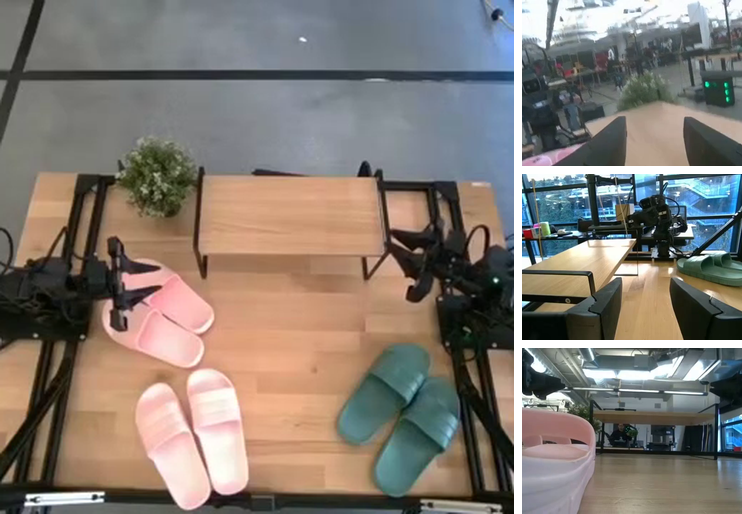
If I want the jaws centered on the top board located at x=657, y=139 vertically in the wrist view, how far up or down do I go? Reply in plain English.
10.9 centimetres down in the tool frame.
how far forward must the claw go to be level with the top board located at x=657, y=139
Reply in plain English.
Roughly 16.0 centimetres ahead of the tips.
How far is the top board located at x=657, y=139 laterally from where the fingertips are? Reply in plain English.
It's 1.8 centimetres right.
